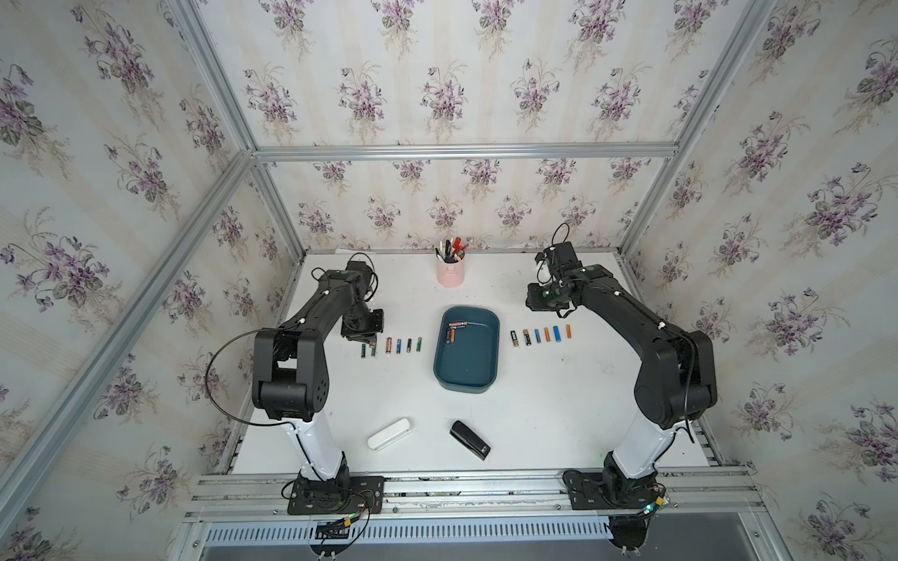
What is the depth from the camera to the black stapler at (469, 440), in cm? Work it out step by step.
Opposite edges: (451, 425), (487, 456)
Physical size: about 10.4 cm
Size in the image = sqrt((487 - 451)^2 + (456 - 425)^2) = 48 px
Focal length: about 340 px
Depth = focal length * physical size / size in the image = 340 * 10.4 / 48 = 73.7 cm
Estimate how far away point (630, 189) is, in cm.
108.5
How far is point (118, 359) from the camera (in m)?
0.55
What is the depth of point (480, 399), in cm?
88.9
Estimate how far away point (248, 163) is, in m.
0.91
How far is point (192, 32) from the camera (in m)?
0.73
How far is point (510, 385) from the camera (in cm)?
91.6
